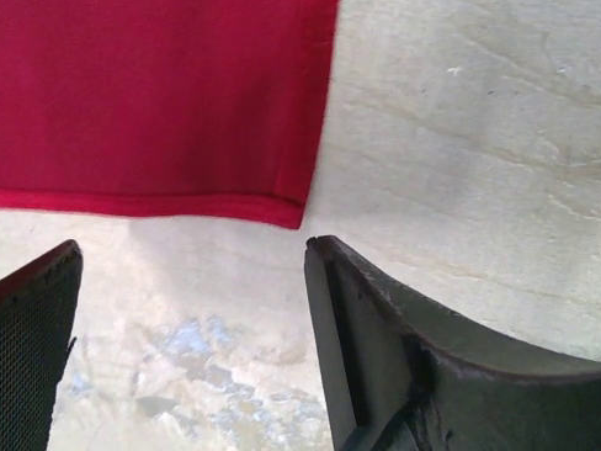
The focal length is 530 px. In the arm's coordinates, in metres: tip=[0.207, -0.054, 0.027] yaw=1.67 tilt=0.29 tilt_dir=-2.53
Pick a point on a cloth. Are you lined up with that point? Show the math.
Cloth: at (9, 32)
Spot straight below the gripper: (212, 210)
Offset right in the picture ≈ -0.053 m
Offset up in the picture ≈ 0.054 m
Picture right, in the arm's axes = (cos(yaw), sin(yaw)) = (cos(1.67), sin(1.67)) = (-0.099, 0.995)
Picture up, in the arm's axes = (-sin(yaw), cos(yaw)) = (-0.995, -0.099)
Move = offset right · picture right + offset up · picture up = -0.053 · (-0.099, 0.995) + 0.054 · (-0.995, -0.099) = (-0.048, -0.058) m
Goal = tip + move = (0.207, -0.054) + (-0.048, -0.058) = (0.159, -0.112) m
Length of the move = √((-0.048)² + (-0.058)²) = 0.075 m
Lined up (within 0.02 m)? 0.075 ≥ 0.02, so no
